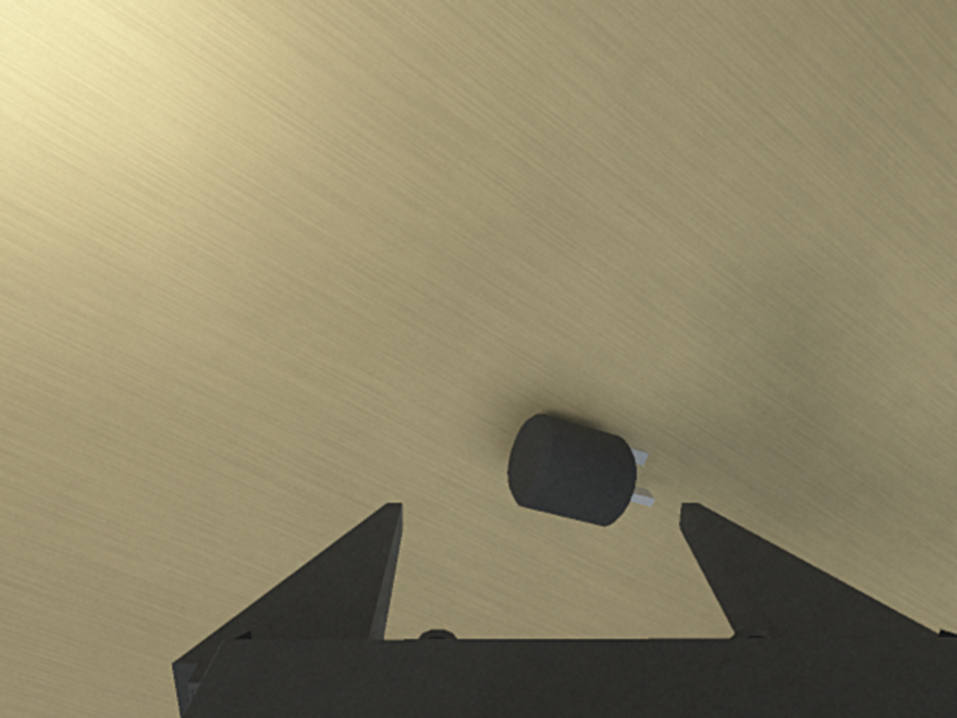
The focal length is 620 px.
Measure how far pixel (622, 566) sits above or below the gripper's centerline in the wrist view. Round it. Down: 13 centimetres.
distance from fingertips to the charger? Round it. About 13 centimetres.
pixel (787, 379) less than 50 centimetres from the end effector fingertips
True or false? True.
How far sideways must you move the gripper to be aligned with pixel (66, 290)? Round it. Left: 17 centimetres.
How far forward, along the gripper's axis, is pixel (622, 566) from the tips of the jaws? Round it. About 17 centimetres.
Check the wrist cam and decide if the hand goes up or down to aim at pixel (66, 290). Up.
